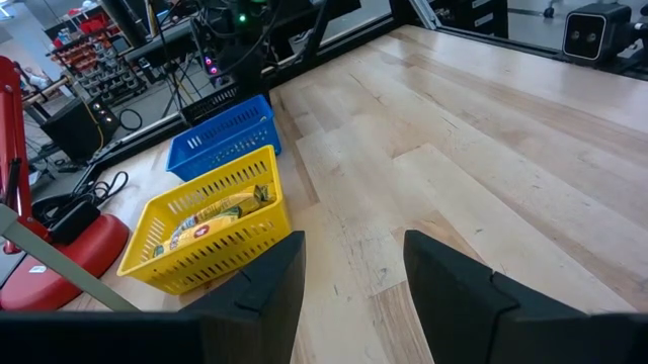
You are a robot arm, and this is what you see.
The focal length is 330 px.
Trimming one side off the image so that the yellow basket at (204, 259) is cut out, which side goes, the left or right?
left
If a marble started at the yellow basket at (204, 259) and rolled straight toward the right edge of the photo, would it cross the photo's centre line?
yes
